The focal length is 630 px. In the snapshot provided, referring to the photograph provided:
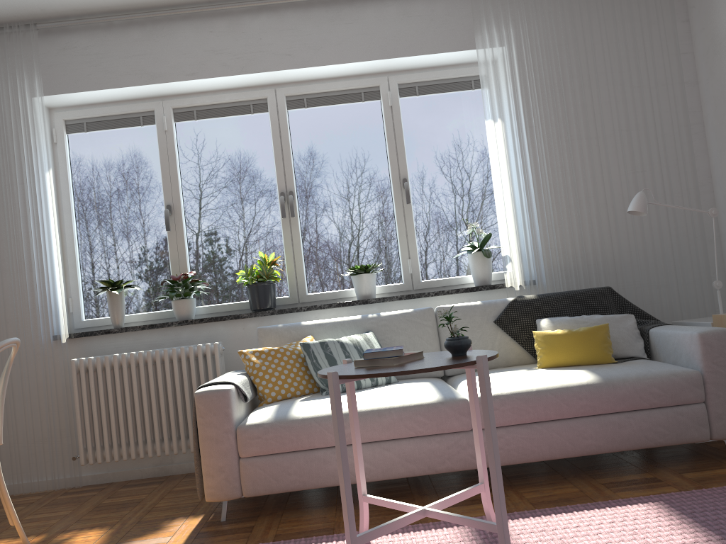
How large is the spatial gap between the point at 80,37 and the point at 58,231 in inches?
49.1

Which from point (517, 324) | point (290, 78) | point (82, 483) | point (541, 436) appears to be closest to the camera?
point (541, 436)

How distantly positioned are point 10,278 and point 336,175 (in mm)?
2137

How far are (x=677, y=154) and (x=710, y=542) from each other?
2699 mm

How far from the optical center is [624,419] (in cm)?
279

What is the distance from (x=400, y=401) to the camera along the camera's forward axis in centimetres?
283

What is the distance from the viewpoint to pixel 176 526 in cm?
282

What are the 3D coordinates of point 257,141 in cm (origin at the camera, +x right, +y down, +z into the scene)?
(-71, -96, 423)

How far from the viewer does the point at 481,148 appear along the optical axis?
426cm

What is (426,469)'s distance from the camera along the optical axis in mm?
2768

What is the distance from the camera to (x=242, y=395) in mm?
2888

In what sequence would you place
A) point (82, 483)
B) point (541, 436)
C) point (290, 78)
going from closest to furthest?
point (541, 436) < point (82, 483) < point (290, 78)

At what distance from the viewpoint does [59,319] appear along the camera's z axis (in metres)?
3.82

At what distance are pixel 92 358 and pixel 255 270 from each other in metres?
1.08

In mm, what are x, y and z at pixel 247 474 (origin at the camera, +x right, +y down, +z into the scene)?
(-508, 839, 2757)

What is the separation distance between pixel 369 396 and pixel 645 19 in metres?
2.98

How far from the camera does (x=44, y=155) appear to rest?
3.86 m

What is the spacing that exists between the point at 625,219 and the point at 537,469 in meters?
1.73

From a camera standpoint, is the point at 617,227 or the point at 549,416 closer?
the point at 549,416

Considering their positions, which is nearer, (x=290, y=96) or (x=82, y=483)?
(x=82, y=483)

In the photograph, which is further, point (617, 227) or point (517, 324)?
point (617, 227)

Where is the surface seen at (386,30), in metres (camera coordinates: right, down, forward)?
(0.15, -1.62, 4.03)

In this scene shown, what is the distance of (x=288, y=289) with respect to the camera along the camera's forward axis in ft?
13.7
